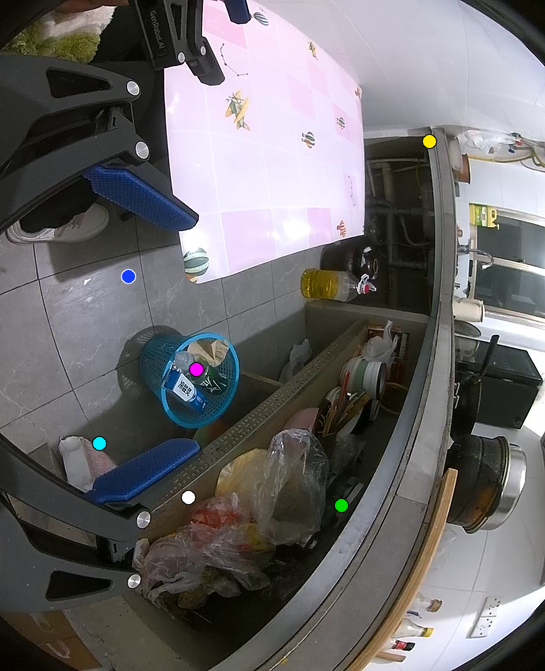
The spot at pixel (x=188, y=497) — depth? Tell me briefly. About 16.8 inches from the camera.
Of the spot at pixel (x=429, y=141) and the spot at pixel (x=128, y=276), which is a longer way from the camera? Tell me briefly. That would be the spot at pixel (x=429, y=141).
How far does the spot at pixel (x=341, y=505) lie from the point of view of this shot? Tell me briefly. 25.5 inches or so.
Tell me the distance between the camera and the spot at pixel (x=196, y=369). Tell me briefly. I'd estimate 22.1 inches.
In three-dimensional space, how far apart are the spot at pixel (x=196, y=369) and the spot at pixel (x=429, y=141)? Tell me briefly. 57.6 inches or so.
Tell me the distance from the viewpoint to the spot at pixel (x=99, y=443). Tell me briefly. Close to 23.4 inches.
